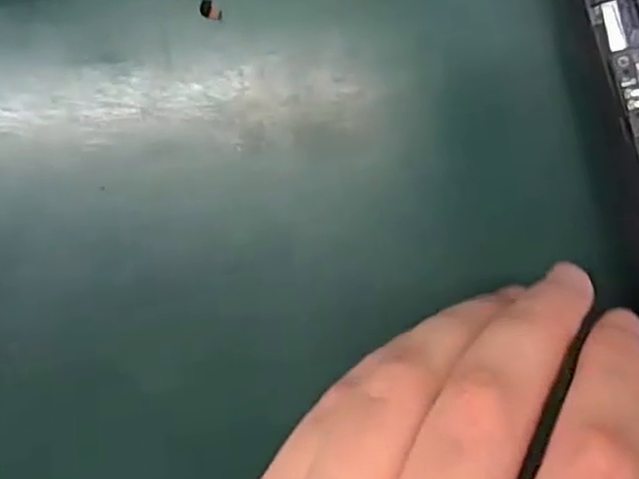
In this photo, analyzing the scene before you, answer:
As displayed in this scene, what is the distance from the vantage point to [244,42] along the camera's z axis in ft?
0.68

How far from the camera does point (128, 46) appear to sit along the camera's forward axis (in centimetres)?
21.4

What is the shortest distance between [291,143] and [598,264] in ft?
0.30

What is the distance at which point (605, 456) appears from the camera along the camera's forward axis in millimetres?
128

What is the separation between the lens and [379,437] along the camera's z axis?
0.458 ft

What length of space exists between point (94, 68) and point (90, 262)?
2.44 inches

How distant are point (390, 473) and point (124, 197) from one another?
0.428 feet

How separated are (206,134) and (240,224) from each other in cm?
2.9

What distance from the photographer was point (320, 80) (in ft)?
0.68

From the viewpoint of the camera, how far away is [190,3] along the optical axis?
209mm

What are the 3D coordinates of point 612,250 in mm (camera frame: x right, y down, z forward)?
(78, 2, 199)

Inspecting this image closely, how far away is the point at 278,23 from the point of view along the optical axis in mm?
204

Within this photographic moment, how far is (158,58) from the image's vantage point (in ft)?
0.70

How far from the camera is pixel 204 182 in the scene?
0.724 feet

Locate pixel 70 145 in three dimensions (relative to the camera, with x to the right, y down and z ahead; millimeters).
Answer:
(-78, -30, 226)

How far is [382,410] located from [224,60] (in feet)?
0.37

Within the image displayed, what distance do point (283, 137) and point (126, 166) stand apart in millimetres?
51

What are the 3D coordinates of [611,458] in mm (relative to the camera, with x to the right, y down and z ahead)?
(47, 34, 128)
